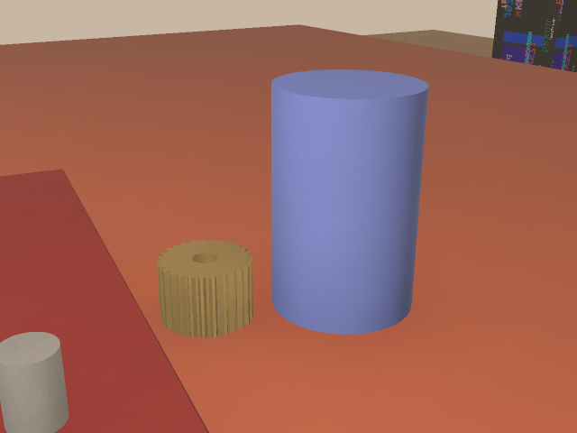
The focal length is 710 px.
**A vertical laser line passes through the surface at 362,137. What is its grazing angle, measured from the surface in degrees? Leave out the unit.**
0

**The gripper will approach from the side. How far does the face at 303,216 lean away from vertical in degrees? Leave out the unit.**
0

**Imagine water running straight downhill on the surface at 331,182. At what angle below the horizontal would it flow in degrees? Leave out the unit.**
90

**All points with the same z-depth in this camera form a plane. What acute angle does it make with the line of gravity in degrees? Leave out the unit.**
21

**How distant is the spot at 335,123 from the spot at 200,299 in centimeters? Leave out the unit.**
7

